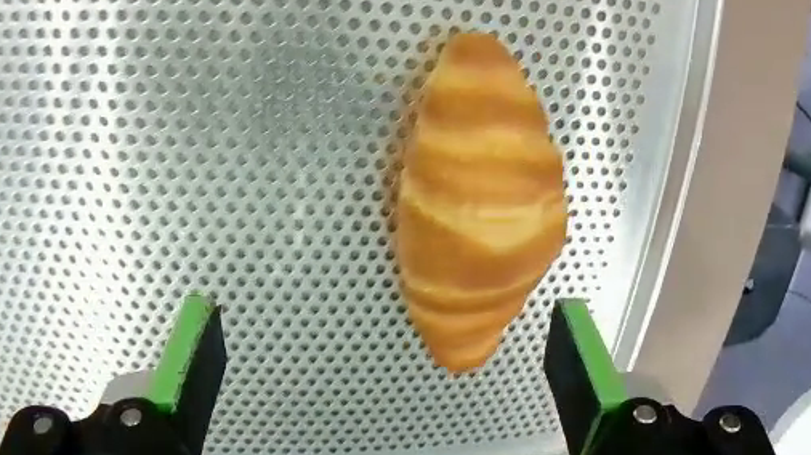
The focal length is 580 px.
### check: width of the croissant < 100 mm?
Yes.

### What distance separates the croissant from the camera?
Roughly 200 mm.

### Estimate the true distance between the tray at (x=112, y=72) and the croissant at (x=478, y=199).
Roughly 149 mm.

